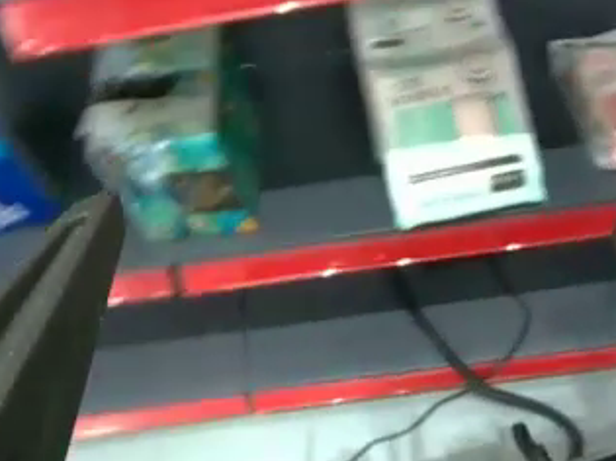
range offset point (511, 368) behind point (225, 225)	279 millimeters.
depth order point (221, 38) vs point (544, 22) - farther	Point (544, 22).
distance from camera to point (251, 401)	1052 millimeters.
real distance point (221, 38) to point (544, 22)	461 millimeters.
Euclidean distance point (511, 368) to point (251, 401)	433 millimeters.
